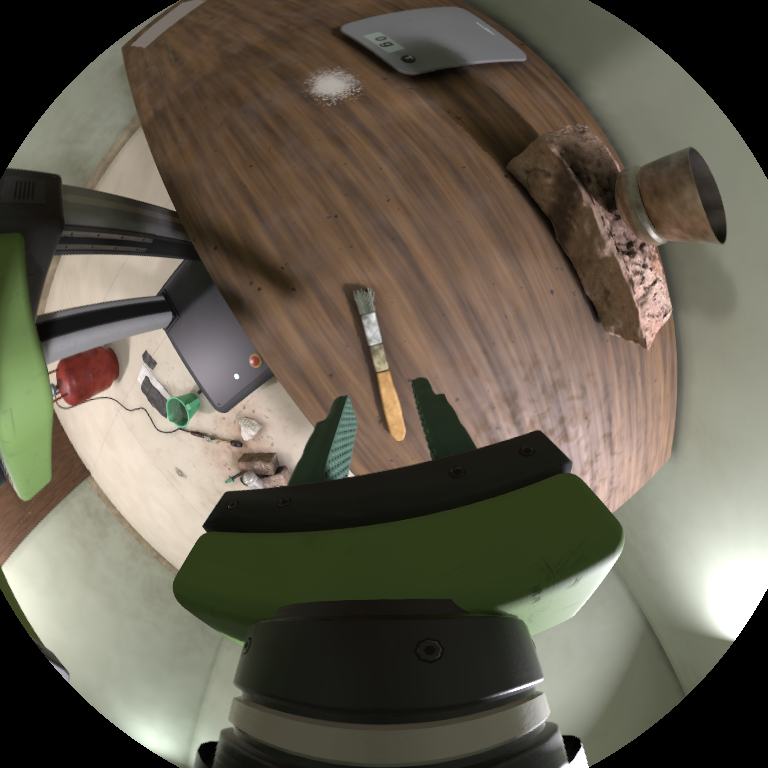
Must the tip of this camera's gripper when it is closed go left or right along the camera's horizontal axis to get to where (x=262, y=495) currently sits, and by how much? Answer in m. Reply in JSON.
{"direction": "left", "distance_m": 0.039}

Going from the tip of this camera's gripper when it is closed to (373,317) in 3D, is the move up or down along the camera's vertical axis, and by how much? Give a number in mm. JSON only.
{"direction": "up", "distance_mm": 77}

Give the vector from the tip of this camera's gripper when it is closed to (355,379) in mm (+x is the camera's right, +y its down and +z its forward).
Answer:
(-30, -18, 93)

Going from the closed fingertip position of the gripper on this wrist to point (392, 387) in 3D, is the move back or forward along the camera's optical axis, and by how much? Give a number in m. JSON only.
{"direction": "forward", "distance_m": 0.085}

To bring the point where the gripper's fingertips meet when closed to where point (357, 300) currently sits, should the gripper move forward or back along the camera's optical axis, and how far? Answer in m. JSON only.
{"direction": "forward", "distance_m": 0.055}

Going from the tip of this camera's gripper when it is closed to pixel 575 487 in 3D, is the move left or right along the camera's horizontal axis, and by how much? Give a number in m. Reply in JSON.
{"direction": "right", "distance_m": 0.043}

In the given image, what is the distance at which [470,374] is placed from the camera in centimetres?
27.8

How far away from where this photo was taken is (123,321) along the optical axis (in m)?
0.48

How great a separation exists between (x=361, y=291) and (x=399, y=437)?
0.530 feet

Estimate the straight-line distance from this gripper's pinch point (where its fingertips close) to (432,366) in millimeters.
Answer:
108

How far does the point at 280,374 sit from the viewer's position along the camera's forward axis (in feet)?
0.90

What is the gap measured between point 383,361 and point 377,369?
0.40 inches

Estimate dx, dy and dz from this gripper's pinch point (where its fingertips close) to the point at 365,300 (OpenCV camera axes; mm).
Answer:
(-17, -93, 56)

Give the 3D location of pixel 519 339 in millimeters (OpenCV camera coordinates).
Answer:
(152, -50, 265)

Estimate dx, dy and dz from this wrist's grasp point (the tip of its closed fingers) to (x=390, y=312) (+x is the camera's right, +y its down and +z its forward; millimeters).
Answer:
(7, -85, 71)

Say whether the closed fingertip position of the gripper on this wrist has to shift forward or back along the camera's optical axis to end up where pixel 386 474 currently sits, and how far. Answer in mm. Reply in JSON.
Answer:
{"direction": "back", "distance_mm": 113}

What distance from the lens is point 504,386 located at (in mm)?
282

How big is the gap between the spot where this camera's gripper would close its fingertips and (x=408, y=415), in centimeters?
11.3

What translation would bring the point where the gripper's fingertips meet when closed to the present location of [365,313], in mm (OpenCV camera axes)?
(-17, -81, 60)
